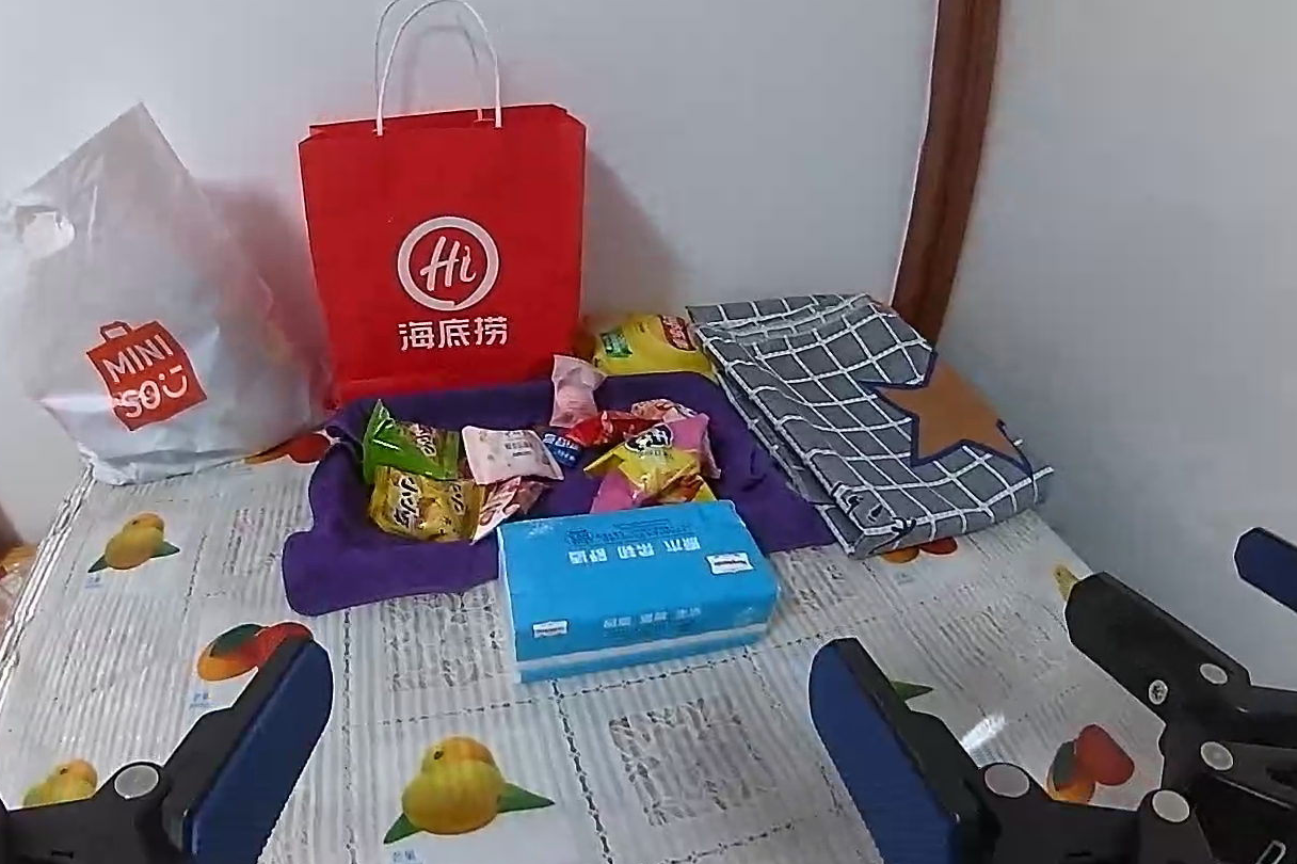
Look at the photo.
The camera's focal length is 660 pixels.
[request] Which horizontal direction in the image must a gripper holding the blue tissue pack go to deliver it to the green packet at pixel (419, 449), left or right?
Options: right | left
[reply] left
[request] If a person has spotted the blue tissue pack, is looking leftward in the picture the right advice for finding the green packet at pixel (419, 449)?
Options: no | yes
[reply] yes
[request] Suppose the planner flips the frame vertically. Which side, right or left, holds the purple cloth at pixel (342, 560)?
Options: right | left
[reply] left
